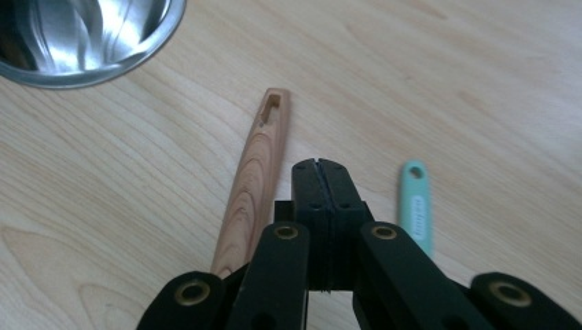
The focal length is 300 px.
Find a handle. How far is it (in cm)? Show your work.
Pixel: (251, 180)
Endpoints: (235, 178), (275, 189)
Apparent size = sqrt((275 - 235)^2 + (189 - 178)^2) = 41 px
Physical size ≈ 2.3 cm
Distance = focal length * physical size / apparent size = 300 * 2.3 / 41 = 16.8 cm
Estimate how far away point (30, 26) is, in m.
0.197
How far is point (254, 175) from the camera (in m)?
0.168
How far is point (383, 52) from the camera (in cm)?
20.6
